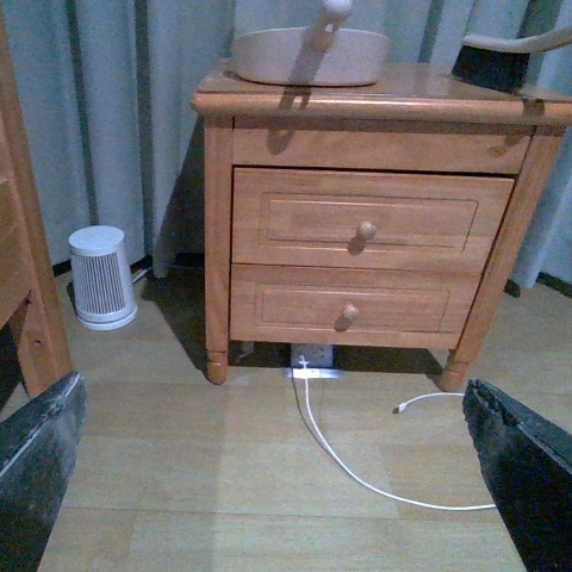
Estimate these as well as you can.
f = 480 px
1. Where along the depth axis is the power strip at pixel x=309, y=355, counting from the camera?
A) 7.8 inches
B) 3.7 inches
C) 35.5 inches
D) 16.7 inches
C) 35.5 inches
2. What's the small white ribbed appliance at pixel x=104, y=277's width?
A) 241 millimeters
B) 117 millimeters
B) 117 millimeters
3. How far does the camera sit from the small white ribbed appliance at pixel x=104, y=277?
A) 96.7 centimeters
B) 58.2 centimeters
A) 96.7 centimeters
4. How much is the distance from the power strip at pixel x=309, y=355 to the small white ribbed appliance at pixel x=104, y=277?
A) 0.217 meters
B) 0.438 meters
B) 0.438 meters
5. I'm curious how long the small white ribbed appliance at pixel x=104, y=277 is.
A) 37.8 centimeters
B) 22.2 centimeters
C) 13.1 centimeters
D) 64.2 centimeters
B) 22.2 centimeters
